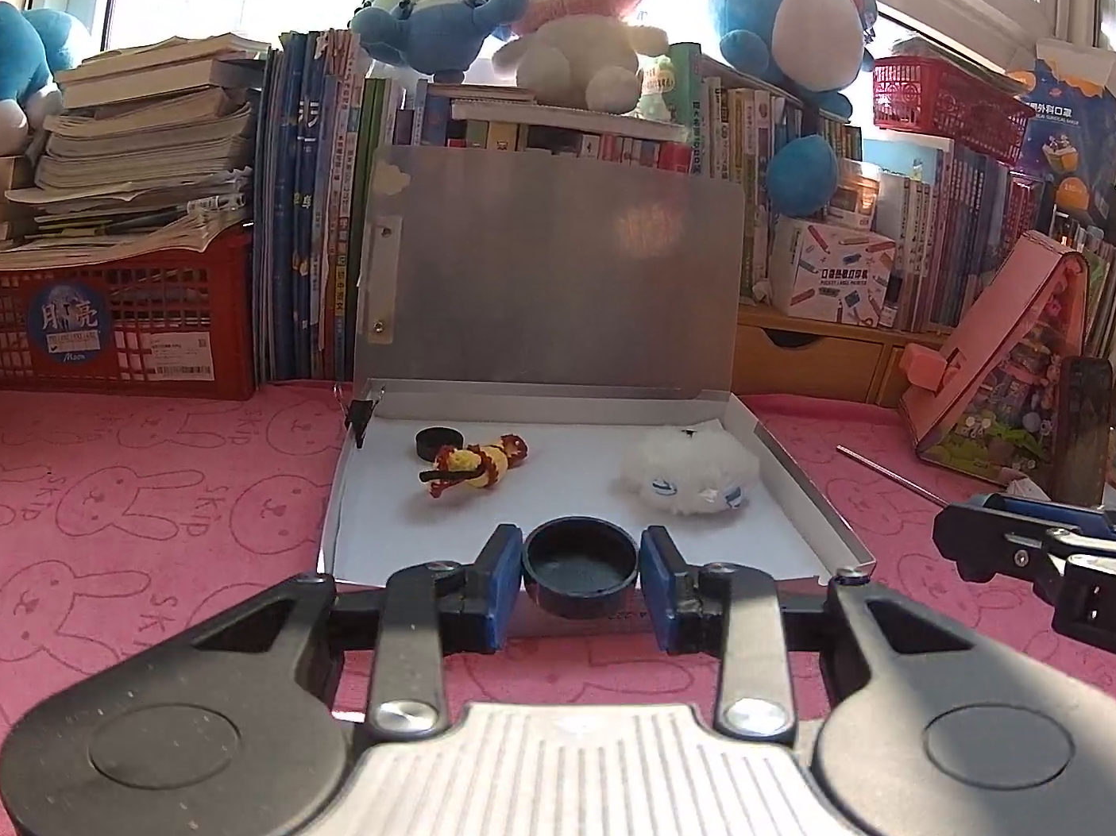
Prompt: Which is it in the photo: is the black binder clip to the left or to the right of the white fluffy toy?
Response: Left.

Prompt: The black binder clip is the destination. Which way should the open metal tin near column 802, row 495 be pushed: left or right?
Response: Left.

